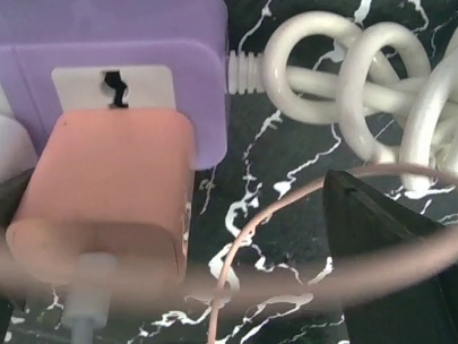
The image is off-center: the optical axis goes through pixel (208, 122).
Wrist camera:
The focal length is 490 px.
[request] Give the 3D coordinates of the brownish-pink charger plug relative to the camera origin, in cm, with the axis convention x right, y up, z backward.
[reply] (-2.3, -1.8, -11.2)
